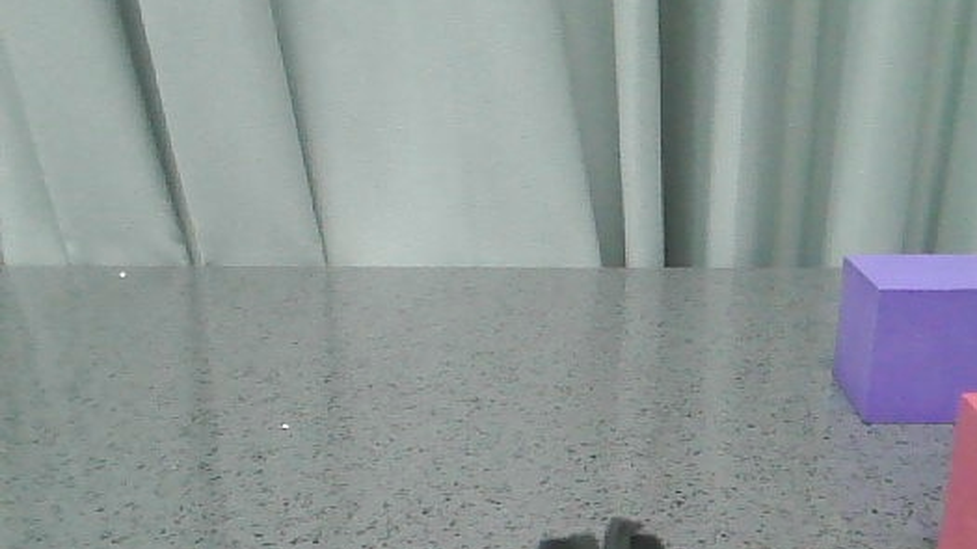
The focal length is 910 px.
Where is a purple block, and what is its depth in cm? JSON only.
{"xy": [933, 324], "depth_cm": 37.6}
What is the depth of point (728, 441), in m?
0.378
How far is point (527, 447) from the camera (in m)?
0.374
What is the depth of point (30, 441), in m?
0.384
